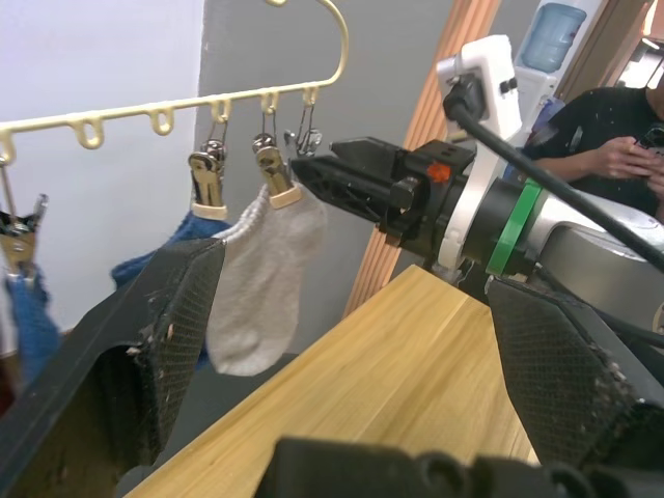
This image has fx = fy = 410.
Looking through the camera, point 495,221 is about 0.21 metres away.
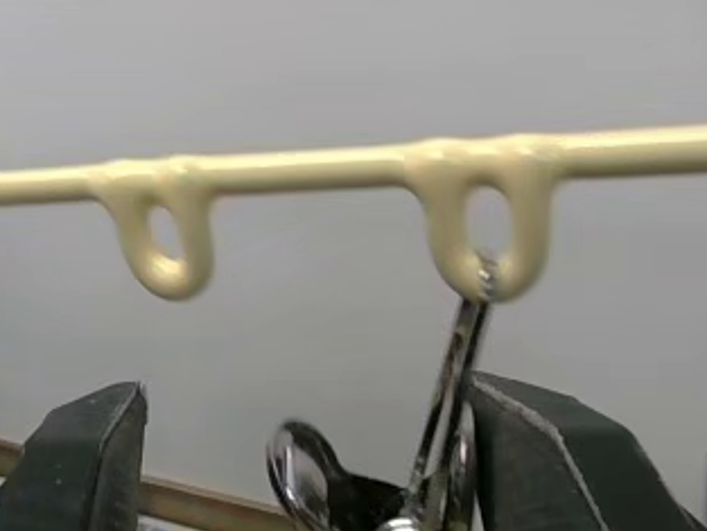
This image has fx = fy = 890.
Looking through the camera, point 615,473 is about 0.08 metres away.
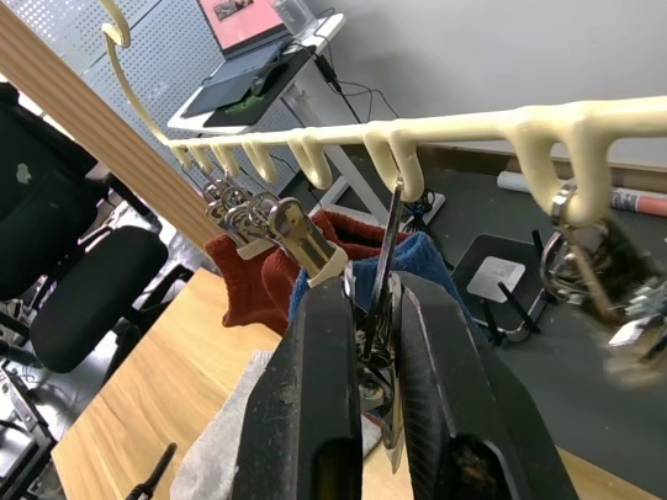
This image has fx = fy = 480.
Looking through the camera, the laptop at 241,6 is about 1.31 metres away.
